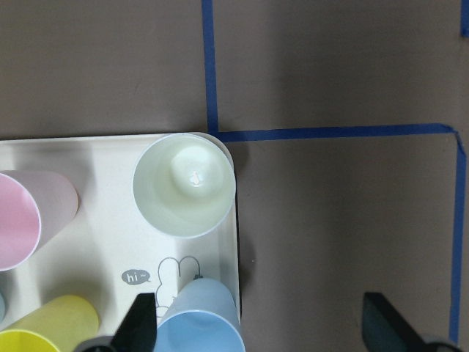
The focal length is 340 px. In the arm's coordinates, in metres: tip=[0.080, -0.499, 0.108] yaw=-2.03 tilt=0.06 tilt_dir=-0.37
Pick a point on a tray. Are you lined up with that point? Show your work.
Tray: pixel (108, 257)
Where the gripper would land: (253, 240)
Gap right in the picture ≈ -0.120 m
Gap up in the picture ≈ -0.012 m
Picture right, in the arm's axes = (cos(yaw), sin(yaw)) = (cos(-2.03), sin(-2.03)) = (-0.443, -0.896)
Picture up, in the arm's axes = (-sin(yaw), cos(yaw)) = (0.896, -0.443)
Move = gap right · picture right + gap up · picture up = -0.120 · (-0.443, -0.896) + (-0.012) · (0.896, -0.443) = (0.042, 0.113) m
Goal = tip + move = (0.080, -0.499) + (0.042, 0.113) = (0.122, -0.386) m
Distance to move = √(0.042² + 0.113²) = 0.121 m
Lined up (within 0.02 m)? 0.121 ≥ 0.02, so no
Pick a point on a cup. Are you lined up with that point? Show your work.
Cup: pixel (38, 199)
Where the gripper would land: (253, 240)
Gap right in the picture ≈ -0.148 m
Gap up in the picture ≈ 0.042 m
Picture right, in the arm's axes = (cos(yaw), sin(yaw)) = (cos(-2.03), sin(-2.03)) = (-0.443, -0.896)
Picture up, in the arm's axes = (-sin(yaw), cos(yaw)) = (0.896, -0.443)
Move = gap right · picture right + gap up · picture up = -0.148 · (-0.443, -0.896) + 0.042 · (0.896, -0.443) = (0.103, 0.114) m
Goal = tip + move = (0.080, -0.499) + (0.103, 0.114) = (0.183, -0.385) m
Distance to move = √(0.103² + 0.114²) = 0.154 m
Lined up (within 0.02 m)? 0.154 ≥ 0.02, so no
